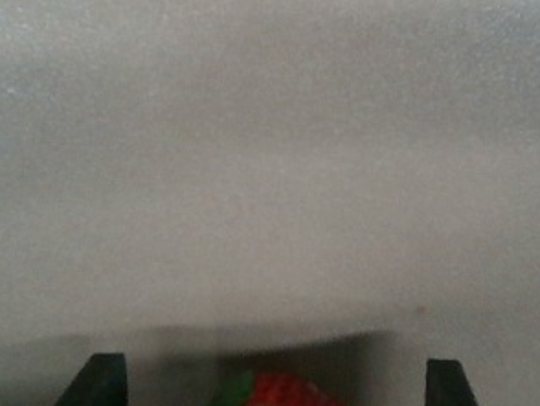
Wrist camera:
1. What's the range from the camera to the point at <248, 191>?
16.1 centimetres
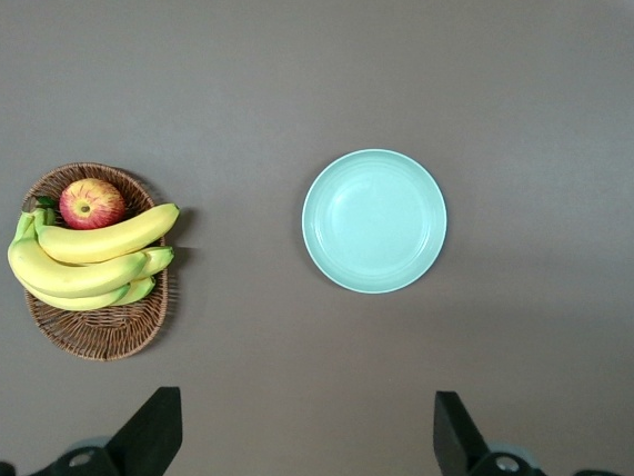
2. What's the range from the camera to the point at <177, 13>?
60.3 centimetres
